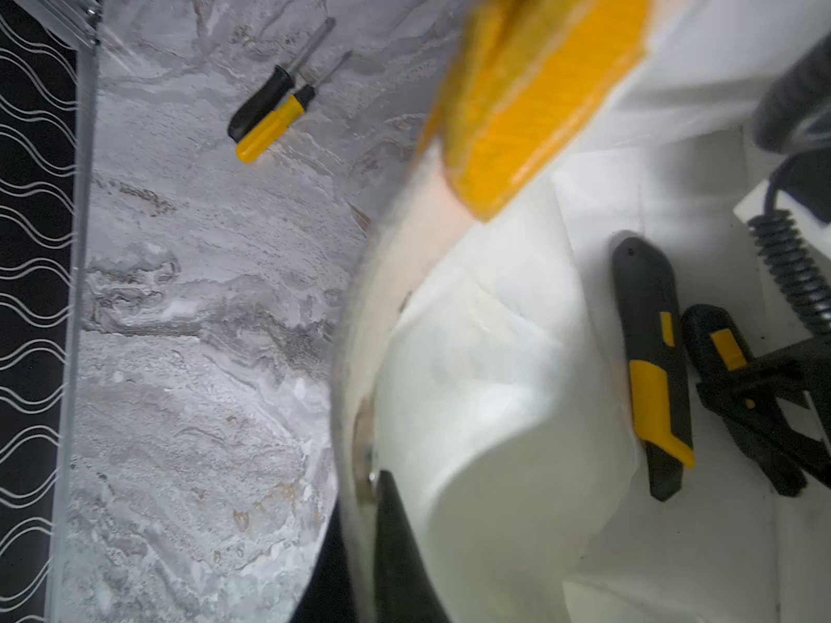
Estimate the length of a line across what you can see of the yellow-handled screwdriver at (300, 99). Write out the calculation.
Physical size ~ 14.3 cm
Opposite edges: (239, 159), (351, 51)
Size in pixels = sqrt((351 - 239)**2 + (159 - 51)**2) = 156 px
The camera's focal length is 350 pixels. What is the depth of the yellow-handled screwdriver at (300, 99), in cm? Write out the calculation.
Depth = focal length * physical size / size in pixels = 350 * 14.3 / 156 = 32.1 cm
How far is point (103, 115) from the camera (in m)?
0.392
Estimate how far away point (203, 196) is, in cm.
34.3
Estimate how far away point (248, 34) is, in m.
0.358
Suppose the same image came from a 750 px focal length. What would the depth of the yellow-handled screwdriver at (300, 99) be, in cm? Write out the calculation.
Depth = focal length * physical size / size in pixels = 750 * 14.3 / 156 = 68.8 cm
